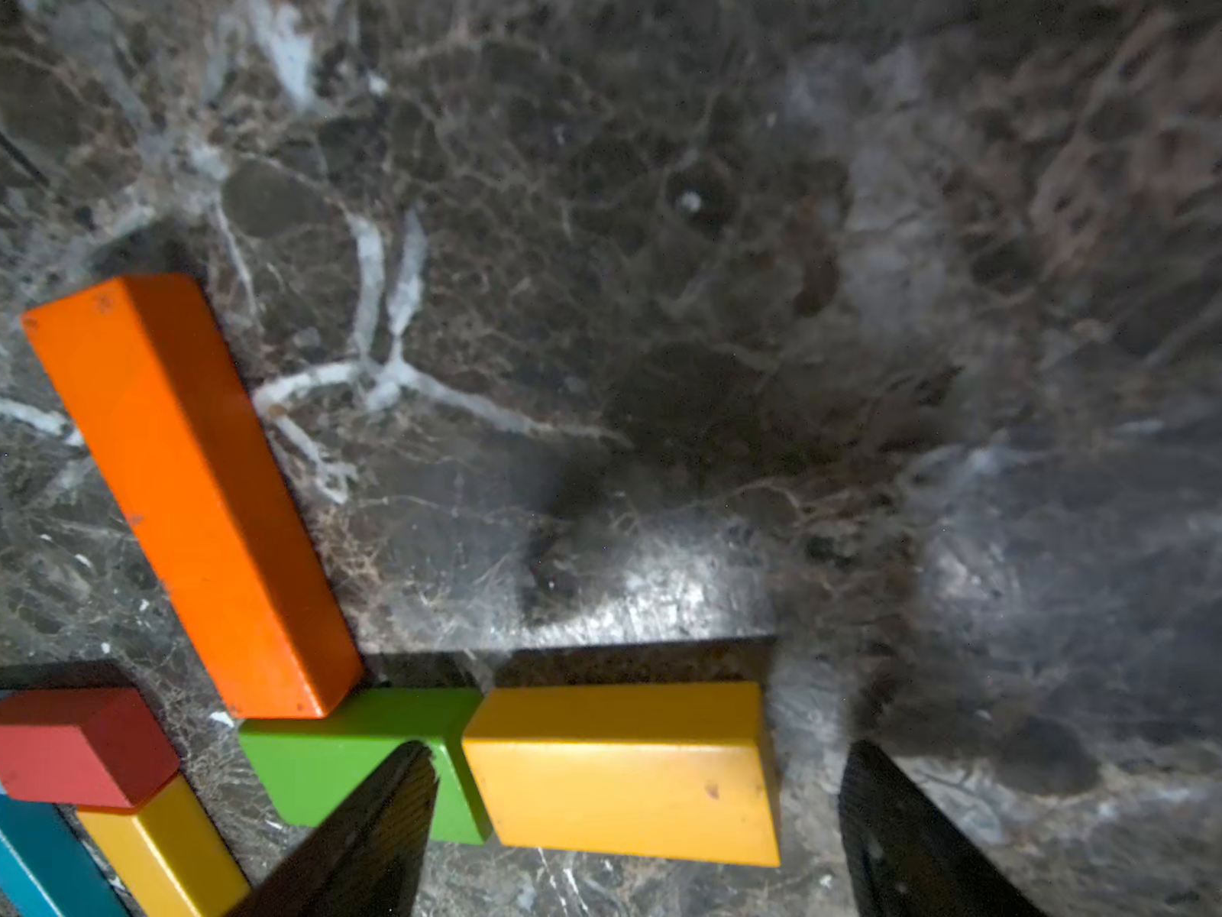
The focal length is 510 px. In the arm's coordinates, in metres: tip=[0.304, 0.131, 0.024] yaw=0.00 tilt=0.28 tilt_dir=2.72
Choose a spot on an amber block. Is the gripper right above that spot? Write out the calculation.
Amber block: pixel (621, 769)
Where the gripper would land: (634, 760)
Error right in the picture ≈ -0.003 m
Error up in the picture ≈ -0.003 m
Picture right, in the arm's axes = (cos(yaw), sin(yaw)) = (cos(0.00), sin(0.00)) = (1.000, 0.000)
Picture up, in the arm's axes = (-sin(yaw), cos(yaw)) = (0.000, 1.000)
Move = error right × picture right + error up × picture up = -0.003 × (1.000, 0.000) + (-0.003) × (0.000, 1.000) = (-0.003, -0.003) m
New position = tip + move = (0.304, 0.131) + (-0.003, -0.003) = (0.301, 0.128) m
Distance to move = √((-0.003)² + (-0.003)²) = 0.004 m
Lined up (within 0.02 m)? 0.004 < 0.02, so yes
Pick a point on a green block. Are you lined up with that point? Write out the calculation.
Green block: pixel (319, 754)
Where the gripper would land: (634, 760)
Error right in the picture ≈ -0.074 m
Error up in the picture ≈ -0.018 m
Picture right, in the arm's axes = (cos(yaw), sin(yaw)) = (cos(0.00), sin(0.00)) = (1.000, 0.000)
Picture up, in the arm's axes = (-sin(yaw), cos(yaw)) = (0.000, 1.000)
Move = error right × picture right + error up × picture up = -0.074 × (1.000, 0.000) + (-0.018) × (0.000, 1.000) = (-0.074, -0.018) m
New position = tip + move = (0.304, 0.131) + (-0.074, -0.018) = (0.230, 0.113) m
Distance to move = √((-0.074)² + (-0.018)²) = 0.076 m
Lined up (within 0.02 m)? 0.076 ≥ 0.02, so no
